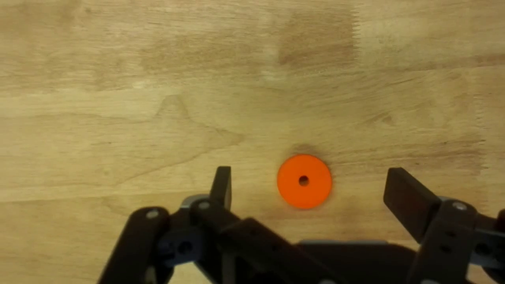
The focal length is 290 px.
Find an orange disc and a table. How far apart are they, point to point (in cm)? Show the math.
Orange disc: pixel (303, 192), depth ~ 20.1 cm
Table: pixel (236, 98), depth ~ 21.3 cm
Difference across the image ~ 8.2 cm
Depth difference = 21.3 - 20.1 = 1.2 cm
Total distance = sqrt(difference across the image**2 + depth difference**2) = sqrt(8.2**2 + 1.2**2) = 8.3 cm
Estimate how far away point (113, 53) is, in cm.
21.9
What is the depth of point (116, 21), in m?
0.220
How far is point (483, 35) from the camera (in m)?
0.207
